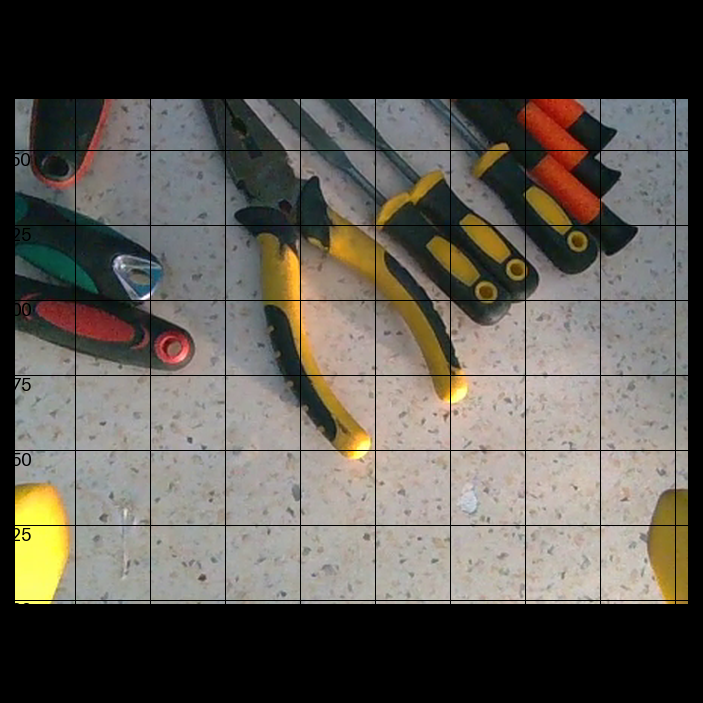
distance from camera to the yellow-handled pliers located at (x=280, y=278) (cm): 20.6
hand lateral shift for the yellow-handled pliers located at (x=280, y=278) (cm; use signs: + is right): -2.7
